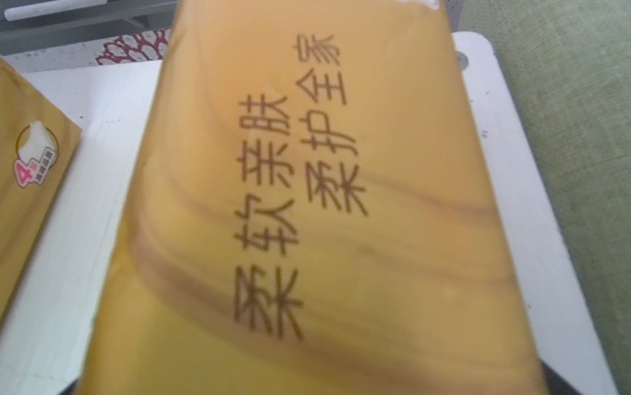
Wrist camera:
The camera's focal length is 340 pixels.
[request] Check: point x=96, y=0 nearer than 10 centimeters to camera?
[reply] No.
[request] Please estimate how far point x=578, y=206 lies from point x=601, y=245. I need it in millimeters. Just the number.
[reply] 15
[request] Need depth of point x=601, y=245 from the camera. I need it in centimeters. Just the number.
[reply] 12.3
